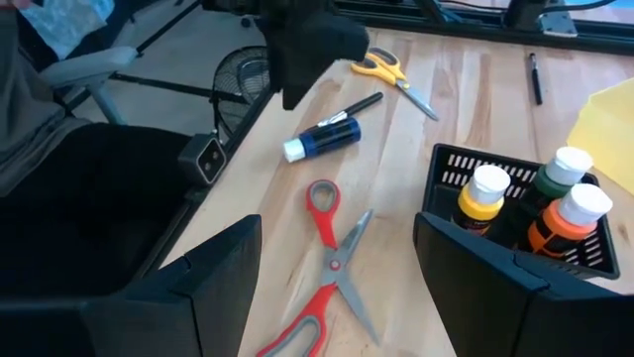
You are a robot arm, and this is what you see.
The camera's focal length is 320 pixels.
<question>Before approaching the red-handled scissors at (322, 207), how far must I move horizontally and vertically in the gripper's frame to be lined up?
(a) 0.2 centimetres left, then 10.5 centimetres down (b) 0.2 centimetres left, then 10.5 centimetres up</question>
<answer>(a) 0.2 centimetres left, then 10.5 centimetres down</answer>
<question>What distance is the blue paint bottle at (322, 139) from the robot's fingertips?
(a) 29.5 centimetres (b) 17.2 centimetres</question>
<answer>(a) 29.5 centimetres</answer>
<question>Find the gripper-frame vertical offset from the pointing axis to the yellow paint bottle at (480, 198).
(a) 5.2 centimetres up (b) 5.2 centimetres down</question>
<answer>(b) 5.2 centimetres down</answer>
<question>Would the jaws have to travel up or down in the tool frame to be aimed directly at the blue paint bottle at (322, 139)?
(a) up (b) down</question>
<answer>(b) down</answer>
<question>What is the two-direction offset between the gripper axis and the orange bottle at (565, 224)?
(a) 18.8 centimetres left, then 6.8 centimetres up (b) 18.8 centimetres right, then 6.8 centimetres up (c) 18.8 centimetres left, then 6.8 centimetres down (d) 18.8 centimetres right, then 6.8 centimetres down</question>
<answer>(d) 18.8 centimetres right, then 6.8 centimetres down</answer>
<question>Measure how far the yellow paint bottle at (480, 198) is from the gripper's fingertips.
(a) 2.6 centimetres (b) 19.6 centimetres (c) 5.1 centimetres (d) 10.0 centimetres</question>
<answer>(b) 19.6 centimetres</answer>
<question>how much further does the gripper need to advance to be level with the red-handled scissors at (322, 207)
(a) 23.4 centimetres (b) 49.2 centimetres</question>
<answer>(a) 23.4 centimetres</answer>
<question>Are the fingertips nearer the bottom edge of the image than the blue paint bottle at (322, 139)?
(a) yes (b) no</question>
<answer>(a) yes</answer>
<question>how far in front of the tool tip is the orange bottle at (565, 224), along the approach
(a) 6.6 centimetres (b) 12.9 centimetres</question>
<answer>(b) 12.9 centimetres</answer>
